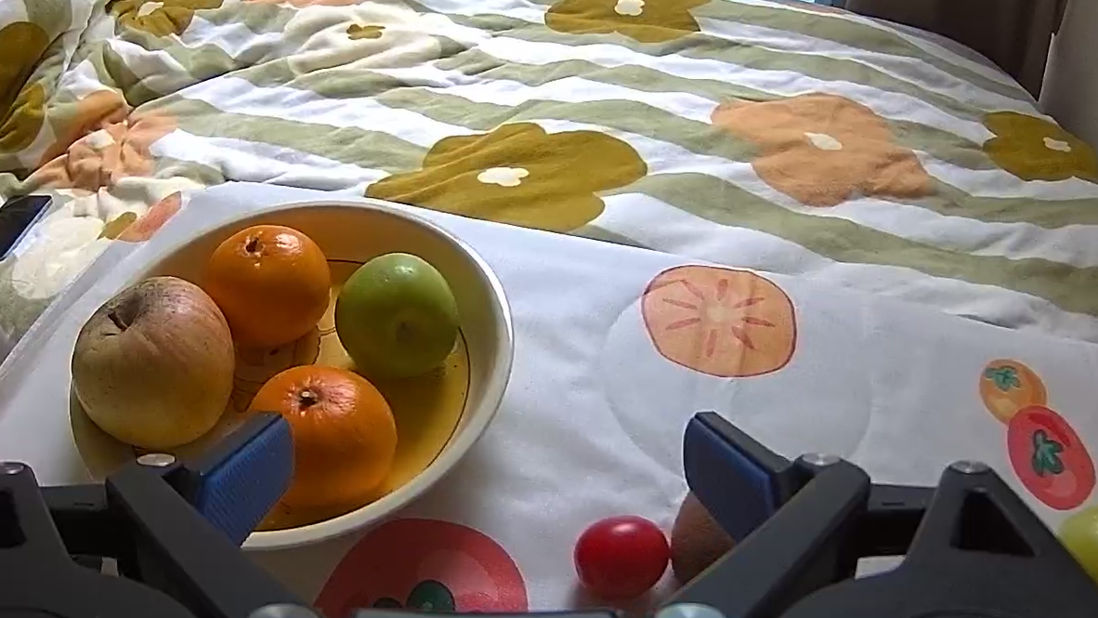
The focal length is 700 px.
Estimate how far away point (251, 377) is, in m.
0.306
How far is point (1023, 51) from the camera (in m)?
1.081
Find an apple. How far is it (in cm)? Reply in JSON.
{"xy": [154, 359], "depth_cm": 23.9}
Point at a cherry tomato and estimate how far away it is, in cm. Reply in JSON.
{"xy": [621, 555], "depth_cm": 21.9}
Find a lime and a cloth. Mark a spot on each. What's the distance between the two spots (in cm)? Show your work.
Lime: pixel (398, 316), depth ≈ 27.8 cm
Cloth: pixel (586, 363), depth ≈ 31.6 cm
Offset in the image plane ≈ 8.6 cm
Depth offset = 31.6 - 27.8 = 3.8 cm
Straight-line distance = √(offset in the image plane² + depth offset²) = √(8.6² + 3.8²) = 9.4 cm
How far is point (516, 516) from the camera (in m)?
0.257
